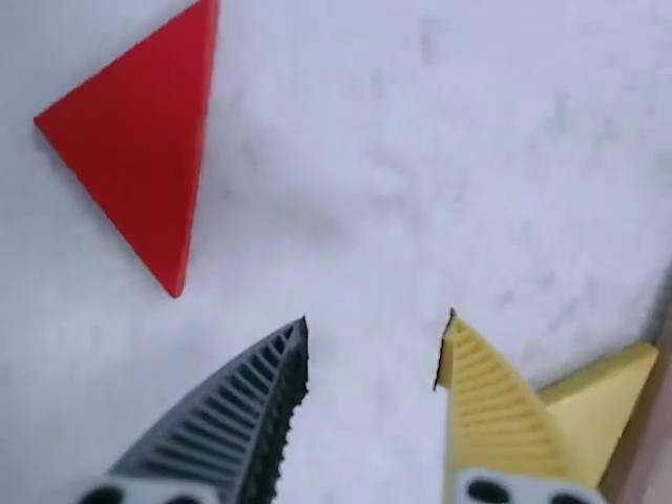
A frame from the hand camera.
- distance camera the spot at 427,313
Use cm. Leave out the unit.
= 16.2
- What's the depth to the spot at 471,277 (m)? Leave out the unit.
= 0.160
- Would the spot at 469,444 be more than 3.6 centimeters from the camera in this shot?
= yes
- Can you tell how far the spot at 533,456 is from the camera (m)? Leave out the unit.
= 0.084
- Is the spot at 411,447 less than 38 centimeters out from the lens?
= yes
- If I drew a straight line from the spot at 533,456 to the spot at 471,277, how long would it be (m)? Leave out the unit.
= 0.082
